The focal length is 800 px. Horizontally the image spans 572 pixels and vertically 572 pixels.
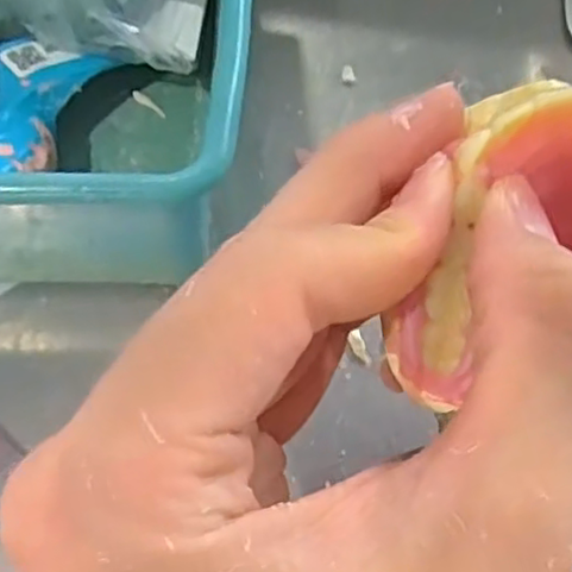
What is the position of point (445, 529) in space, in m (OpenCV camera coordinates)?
(0.021, 0.033, 0.102)

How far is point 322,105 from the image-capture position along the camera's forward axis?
11.47 inches

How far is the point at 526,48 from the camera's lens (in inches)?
11.88

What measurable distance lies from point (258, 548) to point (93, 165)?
198 millimetres

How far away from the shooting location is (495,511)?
10.1 cm

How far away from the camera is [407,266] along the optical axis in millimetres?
118

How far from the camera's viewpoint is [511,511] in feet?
0.330

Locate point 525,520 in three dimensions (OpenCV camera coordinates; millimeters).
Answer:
(31, 31, 100)

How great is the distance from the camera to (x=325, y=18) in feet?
1.019

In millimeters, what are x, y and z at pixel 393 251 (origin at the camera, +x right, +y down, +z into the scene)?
(16, -5, 116)

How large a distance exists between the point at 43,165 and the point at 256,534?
6.98 inches

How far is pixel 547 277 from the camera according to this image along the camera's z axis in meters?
0.109

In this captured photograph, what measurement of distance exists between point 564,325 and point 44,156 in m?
0.184

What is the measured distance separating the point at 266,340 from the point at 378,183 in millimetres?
41

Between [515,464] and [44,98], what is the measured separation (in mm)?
200

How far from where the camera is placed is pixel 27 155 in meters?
0.246

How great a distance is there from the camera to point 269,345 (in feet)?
0.345
